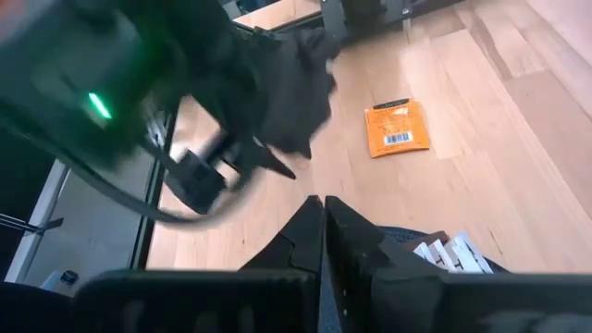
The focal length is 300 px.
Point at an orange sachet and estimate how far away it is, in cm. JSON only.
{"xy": [395, 126], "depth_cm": 36.4}
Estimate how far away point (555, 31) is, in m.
0.355
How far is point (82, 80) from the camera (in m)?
0.118
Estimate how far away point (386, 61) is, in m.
0.428
